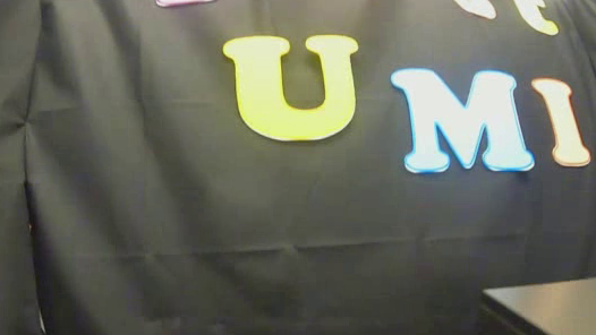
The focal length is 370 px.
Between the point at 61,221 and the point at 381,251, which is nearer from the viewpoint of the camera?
the point at 61,221

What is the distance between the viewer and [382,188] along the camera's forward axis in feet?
2.900

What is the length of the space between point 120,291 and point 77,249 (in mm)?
148

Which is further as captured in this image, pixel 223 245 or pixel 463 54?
pixel 463 54

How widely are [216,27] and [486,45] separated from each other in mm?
751

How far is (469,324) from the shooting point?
32.45 inches

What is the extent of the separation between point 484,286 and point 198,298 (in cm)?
72.8

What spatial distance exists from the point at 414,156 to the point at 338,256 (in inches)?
13.32

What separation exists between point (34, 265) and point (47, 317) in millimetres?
148

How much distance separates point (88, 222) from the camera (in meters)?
0.718

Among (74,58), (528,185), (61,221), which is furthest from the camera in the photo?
(528,185)

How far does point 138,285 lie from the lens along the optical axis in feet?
2.398

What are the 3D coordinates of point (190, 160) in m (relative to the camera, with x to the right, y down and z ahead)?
(-0.242, -0.025, 0.828)

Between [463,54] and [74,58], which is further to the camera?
[463,54]

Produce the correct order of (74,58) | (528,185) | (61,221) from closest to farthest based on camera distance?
1. (61,221)
2. (74,58)
3. (528,185)

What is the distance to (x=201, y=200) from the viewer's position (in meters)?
0.815

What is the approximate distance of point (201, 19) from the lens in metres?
0.902

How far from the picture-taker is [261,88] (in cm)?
89.8

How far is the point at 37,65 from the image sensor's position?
0.749 metres

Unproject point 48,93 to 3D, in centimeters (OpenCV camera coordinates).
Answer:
(-57.8, -24.6, 74.1)

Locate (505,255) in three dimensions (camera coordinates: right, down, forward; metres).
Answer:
(0.559, 0.221, 0.847)

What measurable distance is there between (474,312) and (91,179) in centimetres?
101.8

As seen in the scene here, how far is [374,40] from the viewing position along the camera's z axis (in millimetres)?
944
